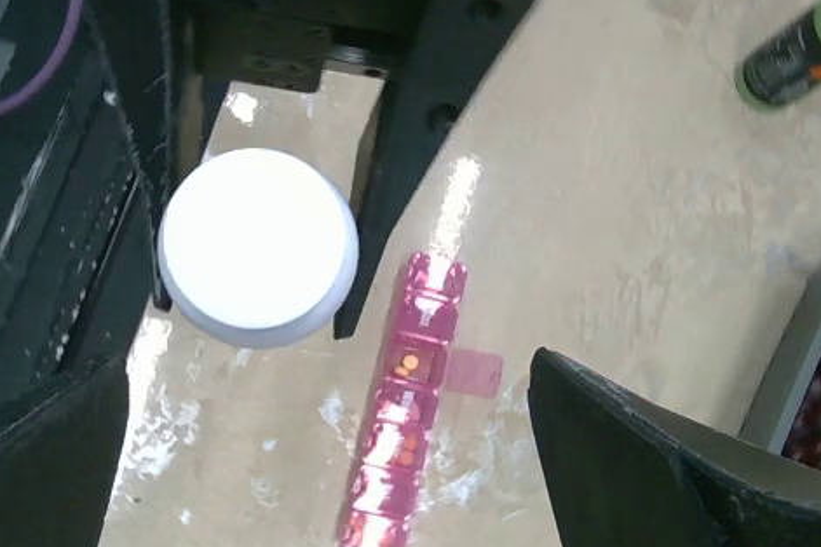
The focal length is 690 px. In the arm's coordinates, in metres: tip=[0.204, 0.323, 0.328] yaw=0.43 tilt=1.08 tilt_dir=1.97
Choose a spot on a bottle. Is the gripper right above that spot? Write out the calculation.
Bottle: pixel (258, 246)
Spot straight below the gripper: (303, 405)
Offset right in the image: about -0.015 m
Offset up in the image: about 0.025 m
Image right, in the arm's axes = (cos(yaw), sin(yaw)) = (cos(0.43), sin(0.43)) = (0.909, 0.417)
Image up, in the arm's axes = (-sin(yaw), cos(yaw)) = (-0.417, 0.909)
Move = offset right * image right + offset up * image up = -0.015 * (0.909, 0.417) + 0.025 * (-0.417, 0.909) = (-0.024, 0.016) m
Goal = tip + move = (0.204, 0.323) + (-0.024, 0.016) = (0.180, 0.339) m
Length of the move = sqrt((-0.024)^2 + 0.016^2) = 0.029 m
Lined up (within 0.02 m)? 0.029 >= 0.02, so no
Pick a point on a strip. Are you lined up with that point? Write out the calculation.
Strip: pixel (401, 422)
Spot straight below the gripper: (303, 405)
Offset right in the image: about 0.063 m
Offset up in the image: about -0.010 m
Image right, in the arm's axes = (cos(yaw), sin(yaw)) = (cos(0.43), sin(0.43)) = (0.909, 0.417)
Image up, in the arm's axes = (-sin(yaw), cos(yaw)) = (-0.417, 0.909)
Move = offset right * image right + offset up * image up = 0.063 * (0.909, 0.417) + (-0.010) * (-0.417, 0.909) = (0.061, 0.017) m
Goal = tip + move = (0.204, 0.323) + (0.061, 0.017) = (0.265, 0.340) m
Length of the move = sqrt(0.061^2 + 0.017^2) = 0.063 m
Lined up (within 0.02 m)? 0.063 >= 0.02, so no
